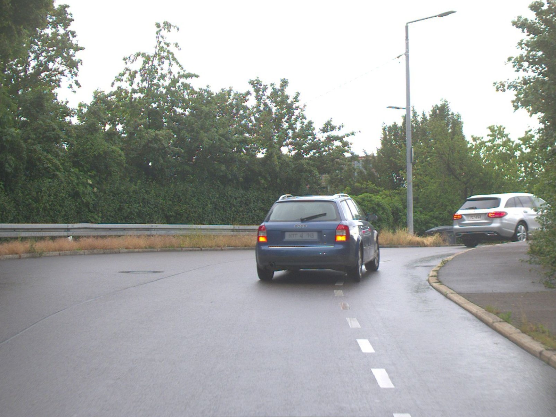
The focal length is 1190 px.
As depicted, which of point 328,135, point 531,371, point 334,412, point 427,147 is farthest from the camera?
point 427,147

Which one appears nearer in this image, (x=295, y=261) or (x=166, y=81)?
(x=295, y=261)

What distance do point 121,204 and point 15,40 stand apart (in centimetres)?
1011

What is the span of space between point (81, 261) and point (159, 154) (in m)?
13.6

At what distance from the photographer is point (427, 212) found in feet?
155

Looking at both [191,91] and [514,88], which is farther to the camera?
[191,91]

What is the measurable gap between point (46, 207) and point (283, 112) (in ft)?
39.0

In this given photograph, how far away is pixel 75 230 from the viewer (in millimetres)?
30005

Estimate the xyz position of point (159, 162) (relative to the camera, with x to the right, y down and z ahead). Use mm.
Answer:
(-3874, -1501, 39011)

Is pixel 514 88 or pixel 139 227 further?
pixel 139 227

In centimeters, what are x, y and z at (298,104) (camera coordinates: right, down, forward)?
(75, -379, 4383)

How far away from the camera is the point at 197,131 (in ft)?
128

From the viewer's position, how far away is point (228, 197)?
4005cm

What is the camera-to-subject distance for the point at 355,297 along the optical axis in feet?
54.3

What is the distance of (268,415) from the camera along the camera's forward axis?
8058 millimetres

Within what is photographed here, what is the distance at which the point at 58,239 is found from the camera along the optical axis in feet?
94.5

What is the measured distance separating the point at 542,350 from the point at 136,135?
3029cm

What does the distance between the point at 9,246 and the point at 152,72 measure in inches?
595

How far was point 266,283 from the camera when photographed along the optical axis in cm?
1915

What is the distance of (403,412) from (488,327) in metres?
5.13

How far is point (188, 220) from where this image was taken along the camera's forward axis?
127 feet

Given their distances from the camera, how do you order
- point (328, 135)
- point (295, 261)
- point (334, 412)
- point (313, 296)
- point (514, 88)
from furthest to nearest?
point (328, 135) → point (514, 88) → point (295, 261) → point (313, 296) → point (334, 412)

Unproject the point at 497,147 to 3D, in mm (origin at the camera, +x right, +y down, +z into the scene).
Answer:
(8844, -2438, 47966)
